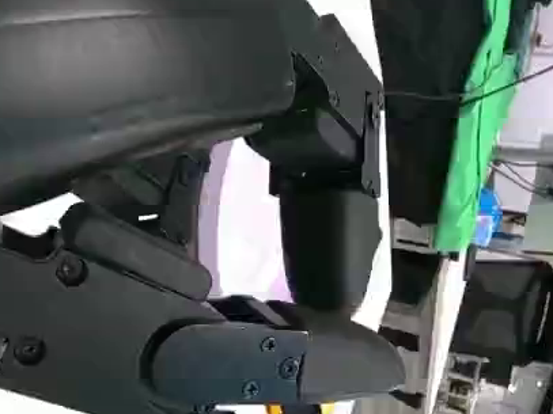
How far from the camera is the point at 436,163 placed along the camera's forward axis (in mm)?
986

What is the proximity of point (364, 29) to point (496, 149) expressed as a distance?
1.151 meters

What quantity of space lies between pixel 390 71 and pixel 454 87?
109mm

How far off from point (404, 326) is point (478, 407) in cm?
483.9

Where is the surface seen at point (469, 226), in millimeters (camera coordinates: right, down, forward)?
(401, 40, 1097)

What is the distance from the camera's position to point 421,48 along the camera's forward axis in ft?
2.842

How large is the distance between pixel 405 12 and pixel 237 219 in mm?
612

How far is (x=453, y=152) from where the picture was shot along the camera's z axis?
0.956 meters

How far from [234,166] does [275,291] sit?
0.440 ft

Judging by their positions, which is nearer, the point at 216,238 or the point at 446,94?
the point at 216,238

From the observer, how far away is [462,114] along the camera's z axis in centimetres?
91.0

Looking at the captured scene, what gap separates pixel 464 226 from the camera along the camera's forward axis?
106.8 centimetres

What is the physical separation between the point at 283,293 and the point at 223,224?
139mm

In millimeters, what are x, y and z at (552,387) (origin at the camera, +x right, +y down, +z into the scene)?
(2869, 1883, 5276)

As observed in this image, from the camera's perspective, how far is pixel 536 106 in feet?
7.212

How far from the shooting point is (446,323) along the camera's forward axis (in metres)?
1.470

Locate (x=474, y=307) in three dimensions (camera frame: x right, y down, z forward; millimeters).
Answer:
(798, 405, 2092)

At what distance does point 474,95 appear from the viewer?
896 mm

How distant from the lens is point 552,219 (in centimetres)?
139.9

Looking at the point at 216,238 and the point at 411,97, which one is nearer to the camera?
the point at 216,238
